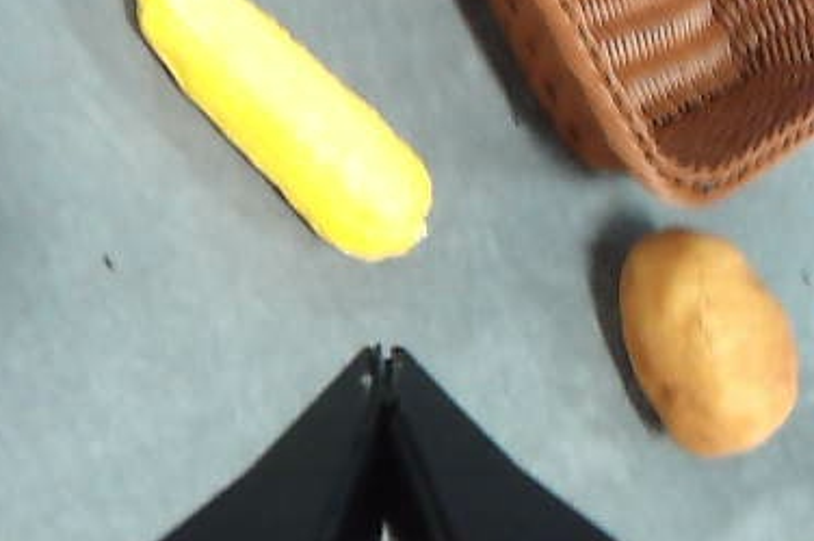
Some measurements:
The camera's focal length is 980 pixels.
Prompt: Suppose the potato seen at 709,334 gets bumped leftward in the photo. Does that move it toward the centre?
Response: yes

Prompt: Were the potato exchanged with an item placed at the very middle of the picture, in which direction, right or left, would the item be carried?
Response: right

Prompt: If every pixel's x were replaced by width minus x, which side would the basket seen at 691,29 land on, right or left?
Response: left

